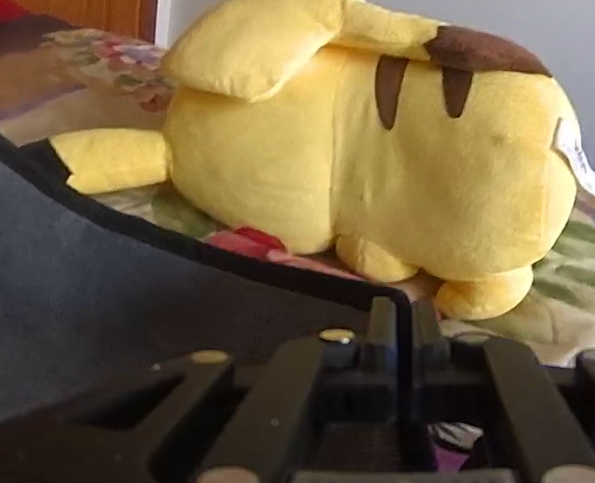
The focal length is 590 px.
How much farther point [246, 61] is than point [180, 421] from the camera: 36.3 centimeters.
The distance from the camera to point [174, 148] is 49.2 centimeters.
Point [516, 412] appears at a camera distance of 6.9 centimeters.
